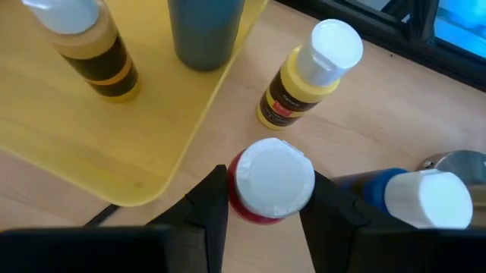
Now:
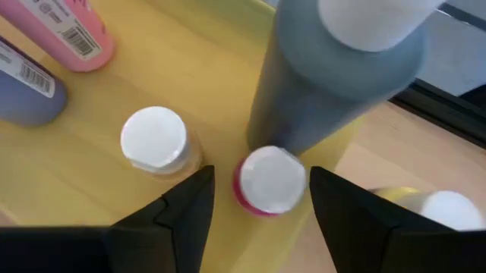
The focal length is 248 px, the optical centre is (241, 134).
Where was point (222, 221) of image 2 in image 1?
[159, 130]
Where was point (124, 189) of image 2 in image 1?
[50, 109]
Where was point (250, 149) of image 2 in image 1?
[181, 62]
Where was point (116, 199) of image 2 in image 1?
[41, 119]
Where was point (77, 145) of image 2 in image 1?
out of view
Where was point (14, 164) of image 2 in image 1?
out of view
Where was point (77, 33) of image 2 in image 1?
out of view
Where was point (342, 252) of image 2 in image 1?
on the gripper
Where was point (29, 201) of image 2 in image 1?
out of view
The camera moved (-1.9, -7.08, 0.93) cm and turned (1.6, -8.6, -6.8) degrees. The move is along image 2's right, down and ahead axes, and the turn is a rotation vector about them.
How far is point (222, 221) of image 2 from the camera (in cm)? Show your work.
Match in image 1: (159, 130)
Lens distortion: small
With the camera's turn undone = (159, 130) rotated by (-1.6, 8.6, 6.8) degrees = (199, 130)
Parallax in y = 130 - 221 = -91 px
Pixels from centre = 130 - 134 = -4 px
Depth = (focal length · move down - pixels from centre · move ahead) / parallax = (248 · (-7.08) - (-4) · 0.93) / (-91) = (-1755.84 - (-3.72)) / (-91) = -1752.12 / (-91) = 19.3 cm
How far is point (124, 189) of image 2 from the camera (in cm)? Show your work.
Match in image 1: (50, 109)
Lens distortion: small
With the camera's turn undone = (50, 109) rotated by (-1.6, 8.6, 6.8) degrees = (107, 100)
Parallax in y = 100 - 189 = -89 px
Pixels from centre = 100 - 134 = -34 px
Depth = (focal length · move down - pixels from centre · move ahead) / parallax = (248 · (-7.08) - (-34) · 0.93) / (-89) = (-1755.84 - (-31.62)) / (-89) = -1724.22 / (-89) = 19.4 cm
